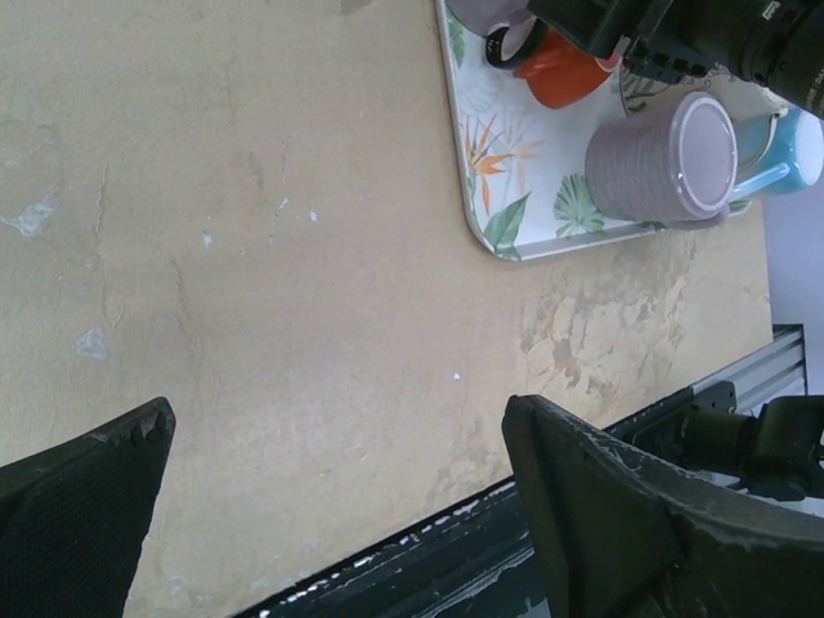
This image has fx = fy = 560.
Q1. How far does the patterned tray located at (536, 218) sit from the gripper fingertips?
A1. About 14.2 inches.

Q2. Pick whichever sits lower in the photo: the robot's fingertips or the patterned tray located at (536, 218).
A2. The robot's fingertips.

